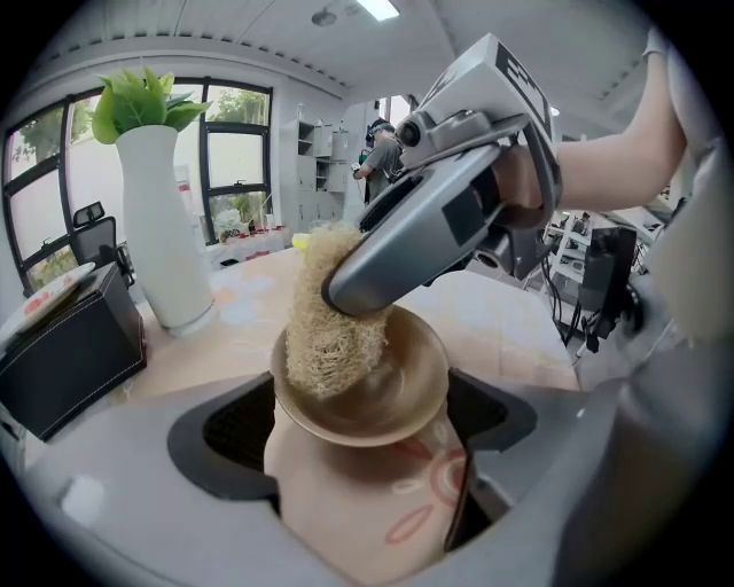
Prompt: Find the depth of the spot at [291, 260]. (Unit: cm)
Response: Maybe 34.3 centimetres.

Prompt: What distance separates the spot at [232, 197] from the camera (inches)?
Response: Roughly 73.4 inches from the viewpoint.

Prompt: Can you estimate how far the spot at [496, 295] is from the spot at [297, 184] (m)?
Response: 2.318 metres or so.

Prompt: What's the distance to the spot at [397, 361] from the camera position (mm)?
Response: About 137 millimetres.

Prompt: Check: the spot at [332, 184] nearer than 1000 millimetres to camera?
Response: No.

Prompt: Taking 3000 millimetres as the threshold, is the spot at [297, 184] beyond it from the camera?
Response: No.

